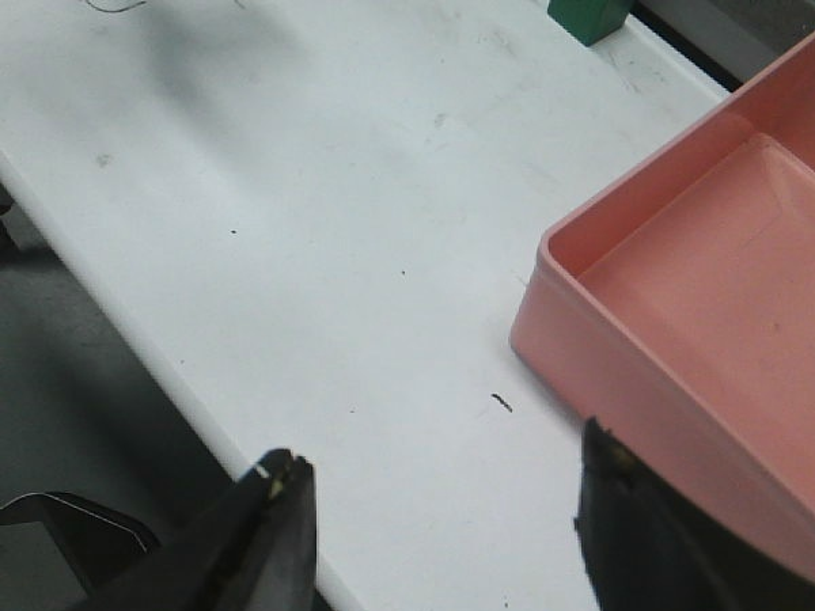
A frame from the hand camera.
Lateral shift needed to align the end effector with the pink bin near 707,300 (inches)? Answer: Estimate: 7 in right.
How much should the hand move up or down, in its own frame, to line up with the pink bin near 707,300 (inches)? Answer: Go 3 in down.
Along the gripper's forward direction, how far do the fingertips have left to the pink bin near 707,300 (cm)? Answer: Around 32 cm to go.
